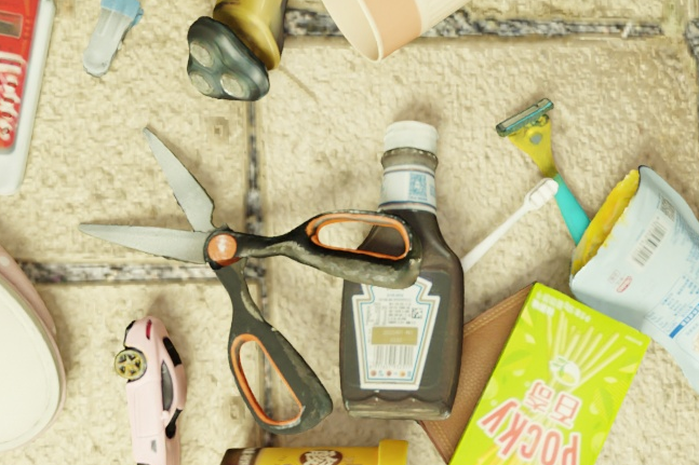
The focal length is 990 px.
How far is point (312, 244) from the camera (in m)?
0.611
